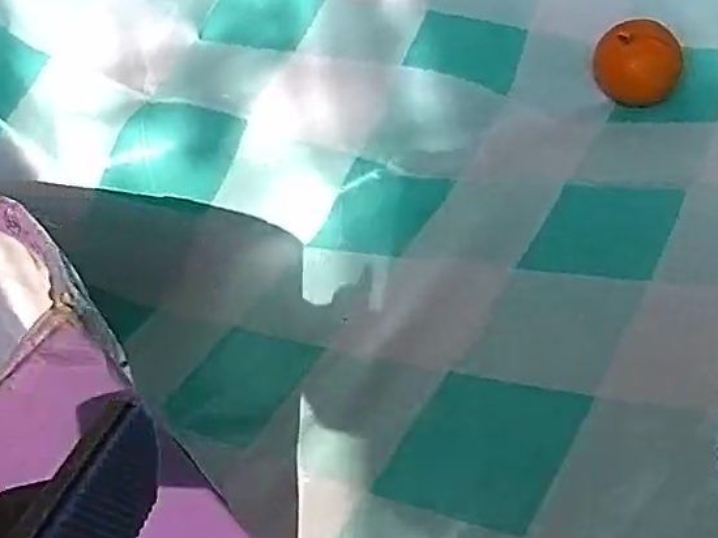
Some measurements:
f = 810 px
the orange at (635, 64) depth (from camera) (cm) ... 38.3
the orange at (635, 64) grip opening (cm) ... 4.6
